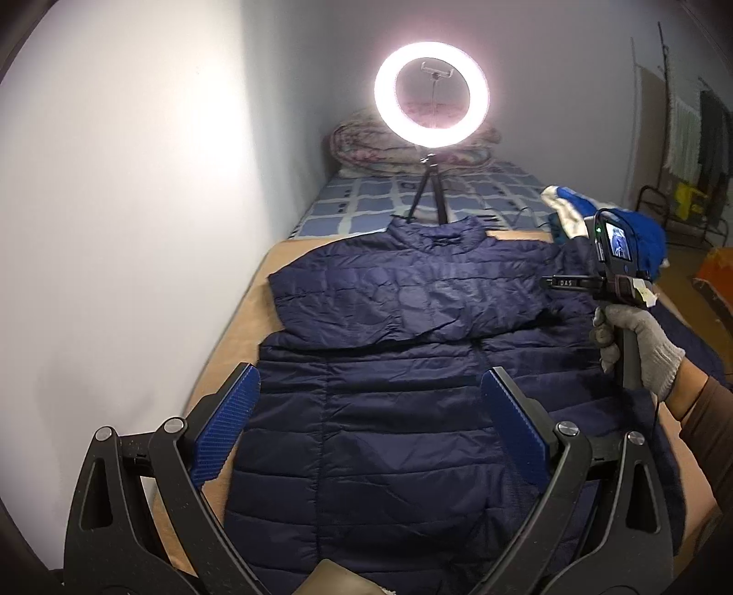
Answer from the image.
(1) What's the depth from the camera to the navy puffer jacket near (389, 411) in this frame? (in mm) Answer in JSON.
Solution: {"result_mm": 311}
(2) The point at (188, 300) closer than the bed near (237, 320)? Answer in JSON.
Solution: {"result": true}
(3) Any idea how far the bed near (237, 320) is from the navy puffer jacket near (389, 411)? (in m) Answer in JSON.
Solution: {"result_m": 0.345}
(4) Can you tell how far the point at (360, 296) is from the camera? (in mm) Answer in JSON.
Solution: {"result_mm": 511}
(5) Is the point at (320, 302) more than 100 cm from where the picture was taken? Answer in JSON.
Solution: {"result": false}
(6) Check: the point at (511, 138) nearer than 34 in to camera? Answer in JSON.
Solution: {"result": false}
